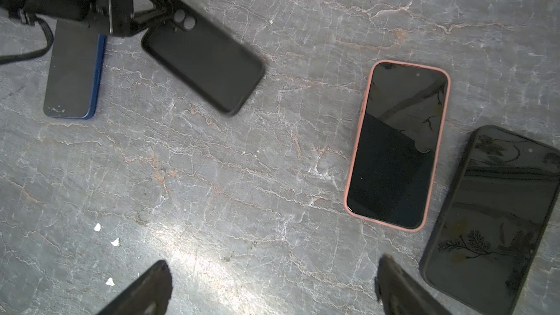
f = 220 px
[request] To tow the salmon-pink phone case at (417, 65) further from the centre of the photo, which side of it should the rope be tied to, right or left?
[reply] right
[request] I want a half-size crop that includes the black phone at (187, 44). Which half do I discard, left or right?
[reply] right
